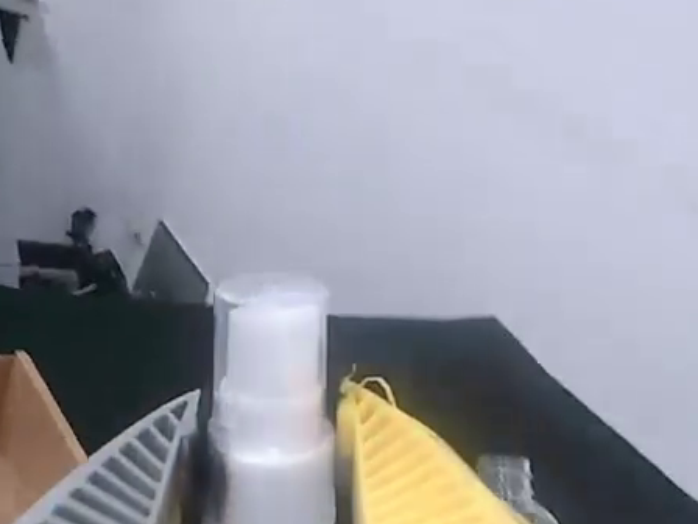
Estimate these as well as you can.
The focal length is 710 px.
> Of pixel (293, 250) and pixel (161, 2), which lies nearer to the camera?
pixel (293, 250)
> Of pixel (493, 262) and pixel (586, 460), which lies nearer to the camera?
pixel (586, 460)
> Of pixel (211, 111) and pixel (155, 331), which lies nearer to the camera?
pixel (155, 331)
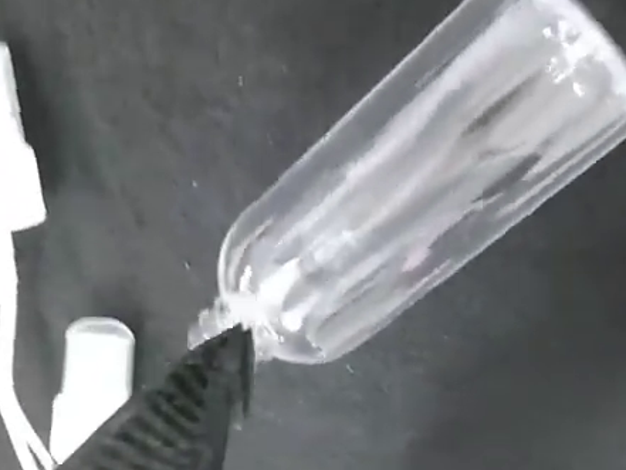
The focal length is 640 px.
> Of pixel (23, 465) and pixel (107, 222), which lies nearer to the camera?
pixel (107, 222)
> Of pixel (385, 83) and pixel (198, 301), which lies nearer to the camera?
pixel (385, 83)
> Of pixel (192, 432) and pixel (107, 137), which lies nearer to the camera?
pixel (192, 432)
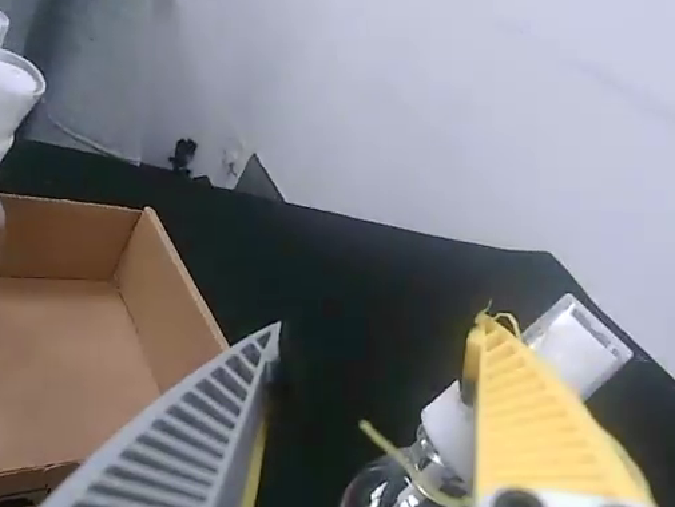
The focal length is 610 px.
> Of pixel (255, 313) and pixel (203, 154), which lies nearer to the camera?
pixel (255, 313)
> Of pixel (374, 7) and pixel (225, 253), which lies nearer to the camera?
pixel (225, 253)
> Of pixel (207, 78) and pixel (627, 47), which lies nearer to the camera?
pixel (627, 47)
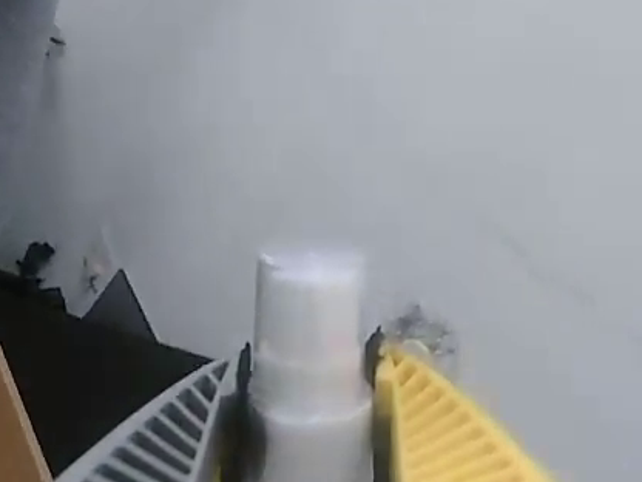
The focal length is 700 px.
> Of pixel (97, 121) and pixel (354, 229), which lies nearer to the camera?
pixel (354, 229)
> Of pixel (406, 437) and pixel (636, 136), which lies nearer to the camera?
pixel (406, 437)
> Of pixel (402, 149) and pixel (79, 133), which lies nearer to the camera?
pixel (402, 149)
